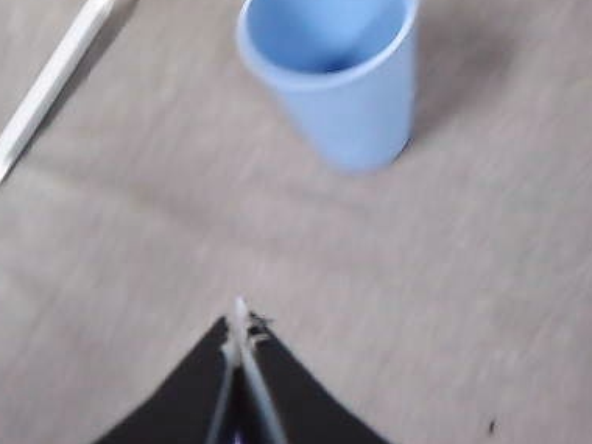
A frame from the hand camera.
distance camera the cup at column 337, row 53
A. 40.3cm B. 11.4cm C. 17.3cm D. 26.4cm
A.
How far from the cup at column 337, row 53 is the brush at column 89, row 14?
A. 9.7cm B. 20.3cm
B.
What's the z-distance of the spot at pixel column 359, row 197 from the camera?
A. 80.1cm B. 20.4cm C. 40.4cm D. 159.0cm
C.
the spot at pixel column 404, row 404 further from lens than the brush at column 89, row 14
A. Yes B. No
B.
